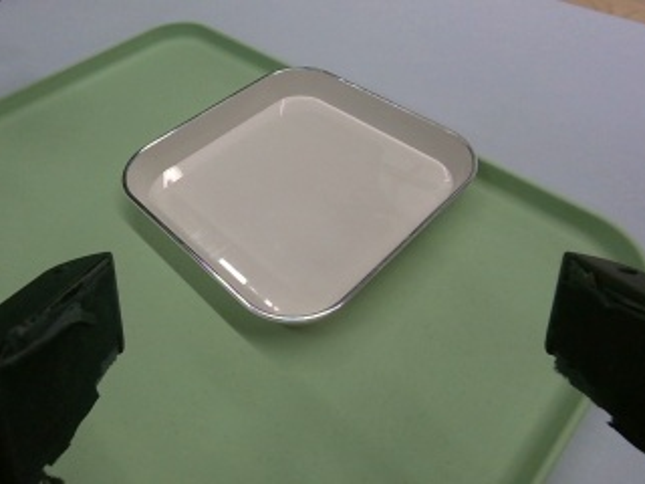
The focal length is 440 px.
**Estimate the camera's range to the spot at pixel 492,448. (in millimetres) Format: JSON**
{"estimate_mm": 163}

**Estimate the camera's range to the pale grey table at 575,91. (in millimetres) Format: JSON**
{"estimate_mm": 305}

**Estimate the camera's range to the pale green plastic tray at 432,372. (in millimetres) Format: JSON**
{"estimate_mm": 182}

